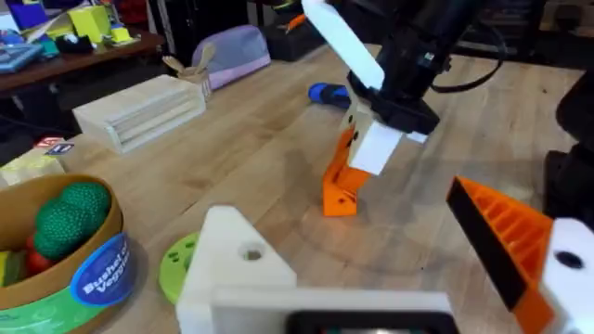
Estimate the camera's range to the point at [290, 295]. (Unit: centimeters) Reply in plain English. 8.5 centimetres or so.
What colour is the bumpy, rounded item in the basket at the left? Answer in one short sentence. The bumpy item is dark green.
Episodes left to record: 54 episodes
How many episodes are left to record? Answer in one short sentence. There are 54 episodes left to record.
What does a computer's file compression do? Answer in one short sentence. It makes files take up less storage space.
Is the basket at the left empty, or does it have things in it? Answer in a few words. It has things in it.
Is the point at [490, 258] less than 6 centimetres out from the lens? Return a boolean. false
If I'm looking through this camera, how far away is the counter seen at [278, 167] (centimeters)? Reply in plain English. 49.5 centimetres.
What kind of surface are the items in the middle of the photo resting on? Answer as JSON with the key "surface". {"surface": "light wooden tabletop"}
